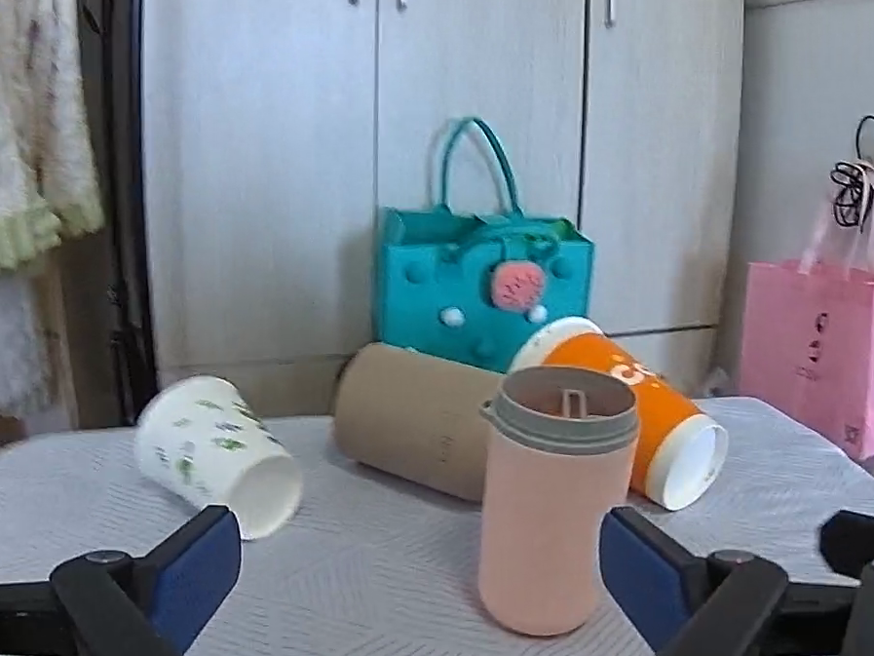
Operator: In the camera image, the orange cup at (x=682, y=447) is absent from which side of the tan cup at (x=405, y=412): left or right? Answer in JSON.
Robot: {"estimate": "left"}
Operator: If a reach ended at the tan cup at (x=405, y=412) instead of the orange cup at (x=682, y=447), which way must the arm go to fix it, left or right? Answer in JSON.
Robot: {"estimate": "right"}
